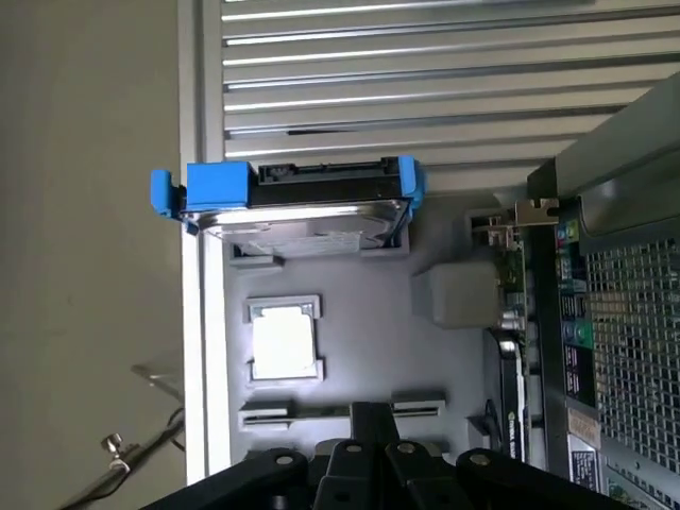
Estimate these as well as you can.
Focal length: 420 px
Input: At what distance from the camera does the square processor chip @ (284, 343) appear in cm? A rough figure will do.
Output: About 30 cm
Input: What is the depth value of pixel (220, 101) in cm? A rough figure will do.
Output: About 35 cm
Input: How far does the camera sit from the blue bracket @ (220, 186) in cm? A rough figure will do.
Output: About 17 cm
Input: Using depth, how far is the grey parts tray @ (352, 277) from the blue bracket @ (220, 186) in cm? A rough figure will do.
Output: About 16 cm
Input: Say the depth of the slotted grey holder @ (269, 410). Answer in cm. A rough figure will do.
Output: About 29 cm
